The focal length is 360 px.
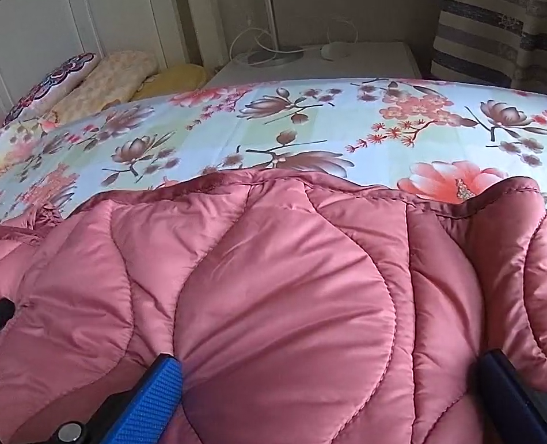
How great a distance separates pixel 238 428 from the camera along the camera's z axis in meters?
0.09

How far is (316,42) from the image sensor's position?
0.97 metres

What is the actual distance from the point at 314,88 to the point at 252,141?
0.11 meters

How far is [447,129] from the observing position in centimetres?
25.9

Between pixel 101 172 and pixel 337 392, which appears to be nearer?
pixel 337 392

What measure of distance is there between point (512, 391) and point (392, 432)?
35mm

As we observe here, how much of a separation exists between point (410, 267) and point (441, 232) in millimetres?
23

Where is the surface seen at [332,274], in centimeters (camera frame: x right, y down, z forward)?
(1.9, 1.7, 11.5)

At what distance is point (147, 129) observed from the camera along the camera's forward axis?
35.6 centimetres

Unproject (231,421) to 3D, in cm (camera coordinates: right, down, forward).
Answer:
(-1.4, 5.5, 8.8)

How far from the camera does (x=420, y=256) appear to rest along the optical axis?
0.12 meters

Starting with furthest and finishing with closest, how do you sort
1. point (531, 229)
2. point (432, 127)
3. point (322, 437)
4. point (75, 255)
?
1. point (432, 127)
2. point (75, 255)
3. point (531, 229)
4. point (322, 437)

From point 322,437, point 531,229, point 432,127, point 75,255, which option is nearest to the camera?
point 322,437

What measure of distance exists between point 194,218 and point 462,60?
72.6 cm

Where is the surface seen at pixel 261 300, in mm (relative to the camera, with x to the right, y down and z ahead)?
(-4, 25, 113)

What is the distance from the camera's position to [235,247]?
127 millimetres

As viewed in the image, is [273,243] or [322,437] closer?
[322,437]

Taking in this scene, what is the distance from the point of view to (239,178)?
156 mm

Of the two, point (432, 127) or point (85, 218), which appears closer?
point (85, 218)

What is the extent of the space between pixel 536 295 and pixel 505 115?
244mm

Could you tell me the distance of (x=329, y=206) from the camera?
0.453 feet

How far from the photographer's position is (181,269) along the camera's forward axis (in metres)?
0.13

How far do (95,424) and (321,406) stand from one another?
60 mm
